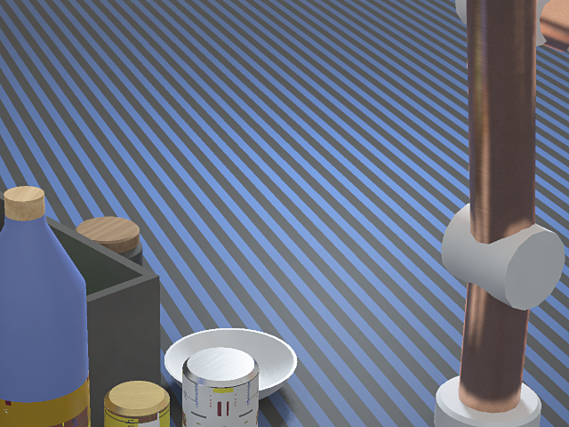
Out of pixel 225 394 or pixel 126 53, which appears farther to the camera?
pixel 126 53

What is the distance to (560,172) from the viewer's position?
1999mm

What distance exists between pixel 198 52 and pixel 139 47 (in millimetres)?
106

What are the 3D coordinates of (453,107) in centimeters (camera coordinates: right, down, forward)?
(26.5, -16.7, 224.2)

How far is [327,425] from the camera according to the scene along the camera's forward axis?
1374 millimetres

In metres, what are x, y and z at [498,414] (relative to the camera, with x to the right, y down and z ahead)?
(0.200, 0.187, 1.335)

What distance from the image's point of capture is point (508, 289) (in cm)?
126.0

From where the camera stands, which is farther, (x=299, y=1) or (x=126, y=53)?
(x=299, y=1)

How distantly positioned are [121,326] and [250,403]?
13.7cm

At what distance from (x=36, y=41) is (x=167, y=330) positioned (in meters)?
1.101

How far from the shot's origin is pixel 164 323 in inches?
61.31

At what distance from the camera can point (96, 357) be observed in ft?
4.117

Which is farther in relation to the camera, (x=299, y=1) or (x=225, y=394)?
(x=299, y=1)

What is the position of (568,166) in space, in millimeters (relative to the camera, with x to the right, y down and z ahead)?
(401, -66, 2019)

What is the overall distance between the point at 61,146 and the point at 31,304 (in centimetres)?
99.0

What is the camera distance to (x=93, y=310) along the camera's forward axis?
4.053ft

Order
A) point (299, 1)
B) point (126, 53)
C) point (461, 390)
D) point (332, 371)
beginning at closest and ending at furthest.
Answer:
1. point (461, 390)
2. point (332, 371)
3. point (126, 53)
4. point (299, 1)

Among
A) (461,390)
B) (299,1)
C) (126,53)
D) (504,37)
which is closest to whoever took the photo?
(504,37)

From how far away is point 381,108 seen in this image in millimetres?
2226

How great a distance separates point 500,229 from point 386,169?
2.422 feet

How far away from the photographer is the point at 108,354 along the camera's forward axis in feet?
4.146

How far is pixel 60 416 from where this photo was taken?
3.667 ft

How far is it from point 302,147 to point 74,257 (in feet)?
2.476
